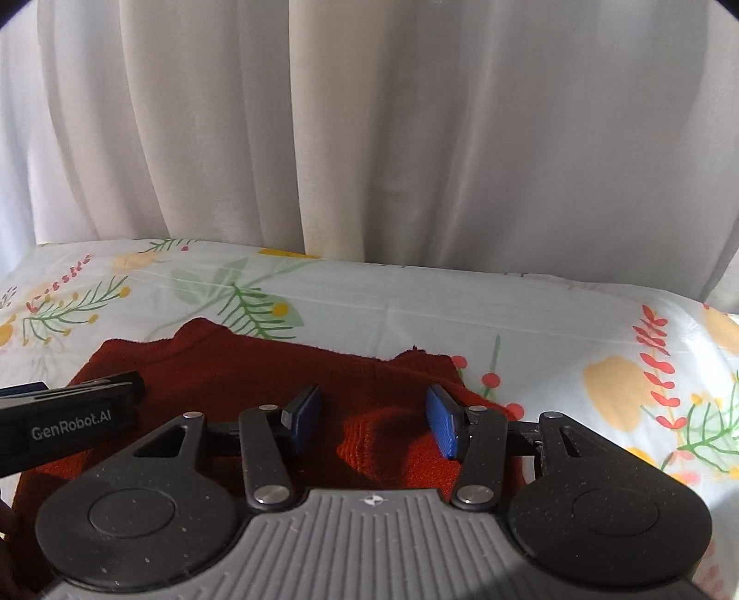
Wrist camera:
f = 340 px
What's the z-distance of the spot at 230,441 from the camera?

3.4in

Determine the distance from the spot at 636,404 to the spot at 107,260.

19.7in

If I'm looking through this camera, how far away is the spot at 107,260?

12.0in

What's the depth of the spot at 636,404 in this frame?

6.4in

I want to know how far the spot at 569,283 is from the spot at 268,222.

11.4in

Which of these is closer to the viewer: the spot at 399,16 or the spot at 632,264?

The spot at 399,16

Say which is more distant from the camera: the spot at 268,222 or the spot at 569,283.

The spot at 268,222

